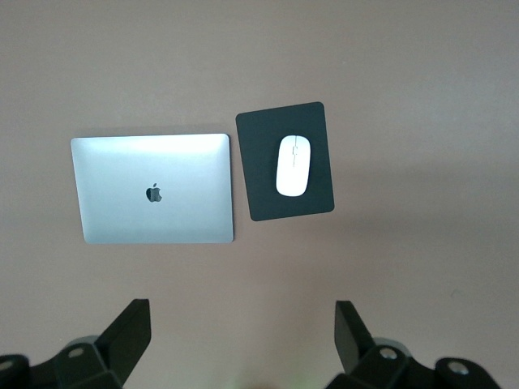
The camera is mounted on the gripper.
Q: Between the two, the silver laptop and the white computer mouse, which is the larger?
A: the silver laptop
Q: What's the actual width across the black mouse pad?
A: 162 millimeters
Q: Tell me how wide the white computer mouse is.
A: 56 millimeters
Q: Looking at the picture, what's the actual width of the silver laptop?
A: 211 millimeters
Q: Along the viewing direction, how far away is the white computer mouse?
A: 565 millimeters
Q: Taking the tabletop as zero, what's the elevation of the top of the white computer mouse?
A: 28 millimeters
